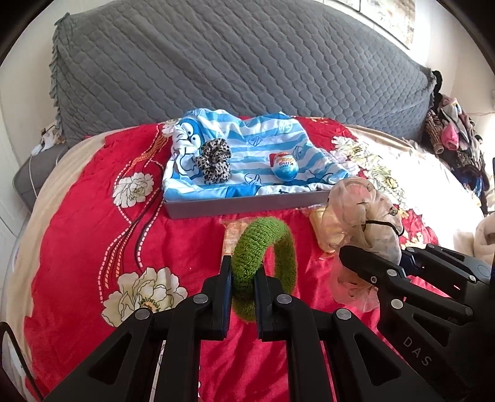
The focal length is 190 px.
The physical width of the blue toy egg located at column 286, row 169 comes out to 5.5 cm.
Out of the blue striped cartoon cloth and the red floral bedspread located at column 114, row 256, the one further from the camera is the blue striped cartoon cloth.
The blue toy egg located at column 286, row 169 is at a depth of 33.4 cm.
The distance separating the grey quilted cover located at column 313, row 55 and the blue striped cartoon cloth located at column 258, row 137 is roughly 49.7 cm.
